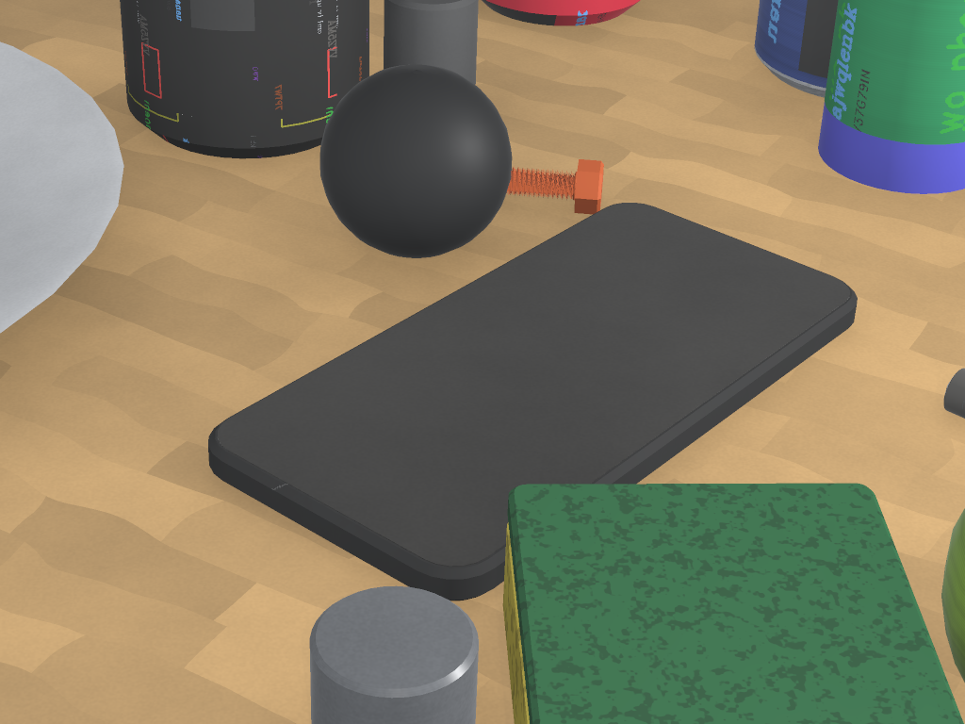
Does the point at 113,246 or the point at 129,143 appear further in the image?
the point at 129,143

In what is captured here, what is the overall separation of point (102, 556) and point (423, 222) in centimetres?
12.6

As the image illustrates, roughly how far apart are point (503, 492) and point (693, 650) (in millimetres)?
80

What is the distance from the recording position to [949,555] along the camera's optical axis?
0.324 meters

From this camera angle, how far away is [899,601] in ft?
1.058

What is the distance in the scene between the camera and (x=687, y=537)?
0.336 m

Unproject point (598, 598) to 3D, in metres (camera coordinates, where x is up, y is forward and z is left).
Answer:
(-0.040, 0.321, -0.020)

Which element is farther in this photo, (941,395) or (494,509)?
(941,395)

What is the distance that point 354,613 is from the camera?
0.326 m

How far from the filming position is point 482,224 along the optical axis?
46.6 cm

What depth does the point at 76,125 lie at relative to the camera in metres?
0.499

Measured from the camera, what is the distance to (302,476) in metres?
0.383

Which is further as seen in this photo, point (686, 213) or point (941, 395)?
point (686, 213)

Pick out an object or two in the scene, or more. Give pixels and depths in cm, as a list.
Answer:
- phone (529, 390): 41.3 cm
- ball (416, 160): 44.8 cm

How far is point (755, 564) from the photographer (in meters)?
0.330

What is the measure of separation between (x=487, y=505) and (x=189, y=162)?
0.612 ft

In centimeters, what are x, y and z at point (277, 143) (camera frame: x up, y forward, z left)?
(6.0, 51.8, 5.6)

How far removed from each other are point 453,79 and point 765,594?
0.184 metres
